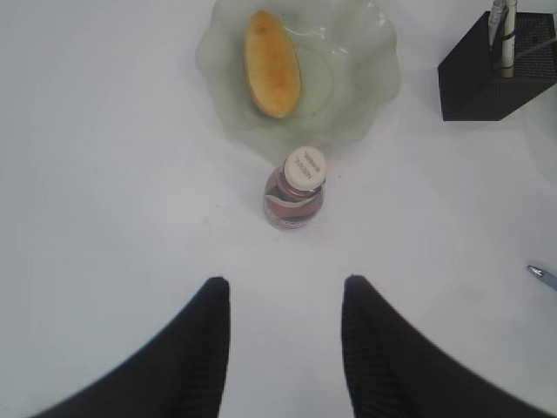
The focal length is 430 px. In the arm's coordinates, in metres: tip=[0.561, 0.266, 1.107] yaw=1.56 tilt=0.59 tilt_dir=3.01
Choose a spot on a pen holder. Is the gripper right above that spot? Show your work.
Pen holder: pixel (476, 93)
Spot straight below the gripper: (256, 295)
Error right in the image ≈ 0.222 m
Error up in the image ≈ 0.205 m
Image right, in the arm's axes = (cos(yaw), sin(yaw)) = (cos(1.56), sin(1.56)) = (0.011, 1.000)
Image up, in the arm's axes = (-sin(yaw), cos(yaw)) = (-1.000, 0.011)
Move = error right × image right + error up × image up = 0.222 × (0.011, 1.000) + 0.205 × (-1.000, 0.011) = (-0.203, 0.224) m
Target = tip + move = (0.561, 0.266) + (-0.203, 0.224) = (0.358, 0.490) m
Distance to move = √((-0.203)² + 0.224²) = 0.302 m
Lined up (within 0.02 m)? 0.302 ≥ 0.02, so no
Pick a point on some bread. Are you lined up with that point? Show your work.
Bread: pixel (270, 52)
Spot straight below the gripper: (256, 295)
Error right in the image ≈ 0.008 m
Error up in the image ≈ 0.246 m
Image right, in the arm's axes = (cos(yaw), sin(yaw)) = (cos(1.56), sin(1.56)) = (0.011, 1.000)
Image up, in the arm's axes = (-sin(yaw), cos(yaw)) = (-1.000, 0.011)
Move = error right × image right + error up × image up = 0.008 × (0.011, 1.000) + 0.246 × (-1.000, 0.011) = (-0.246, 0.011) m
Target = tip + move = (0.561, 0.266) + (-0.246, 0.011) = (0.315, 0.277) m
Distance to move = √((-0.246)² + 0.011²) = 0.246 m
Lined up (within 0.02 m)? 0.246 ≥ 0.02, so no
